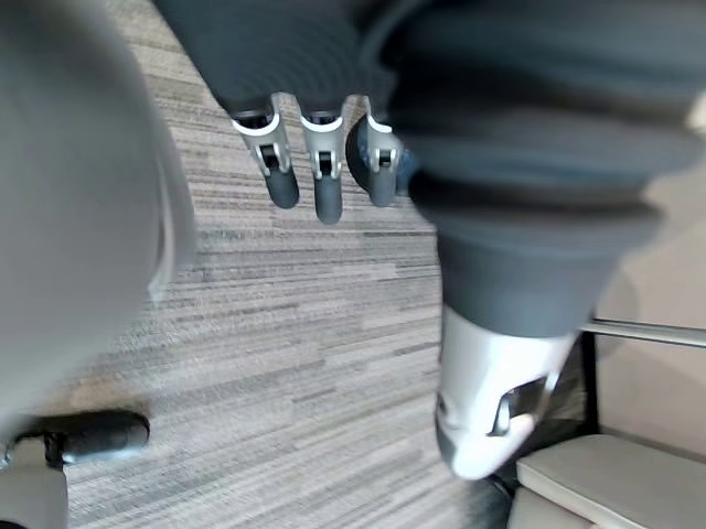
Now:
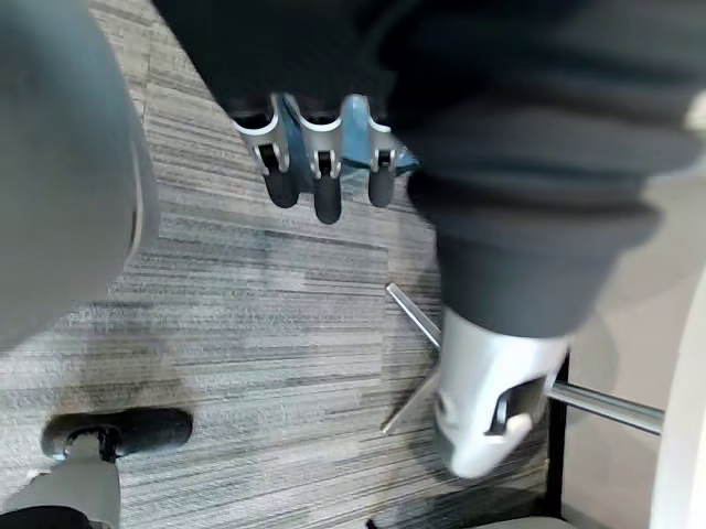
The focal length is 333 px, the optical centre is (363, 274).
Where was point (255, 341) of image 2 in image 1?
[371, 324]
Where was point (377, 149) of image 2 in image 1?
on the gripper
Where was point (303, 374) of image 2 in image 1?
[406, 346]
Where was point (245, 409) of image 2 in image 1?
[371, 379]
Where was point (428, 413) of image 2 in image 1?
hidden
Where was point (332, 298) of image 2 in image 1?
[418, 282]
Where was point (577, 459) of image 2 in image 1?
[611, 386]
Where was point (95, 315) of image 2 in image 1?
[265, 319]
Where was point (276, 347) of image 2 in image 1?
[385, 327]
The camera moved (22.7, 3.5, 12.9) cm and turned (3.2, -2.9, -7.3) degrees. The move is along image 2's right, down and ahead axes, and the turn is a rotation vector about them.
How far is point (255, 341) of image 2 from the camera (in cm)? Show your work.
In image 1: (371, 324)
Lens distortion: small
With the camera's turn undone = (371, 324) rotated by (-3.2, 2.9, 7.3) degrees = (380, 345)
Parallax in x = 380 - 255 = 125 px
Pixels from centre = 380 - 363 = 17 px
Depth = (focal length * move right - pixels from centre * move ahead) / parallax = (333 * 22.7 - 17 * 12.9) / 125 = (7559.1 - 219.3) / 125 = 7339.8 / 125 = 58.7 cm
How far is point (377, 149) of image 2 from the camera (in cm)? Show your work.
In image 1: it moves with the camera, so can't triangulate
Estimated depth ~ 14.6 cm
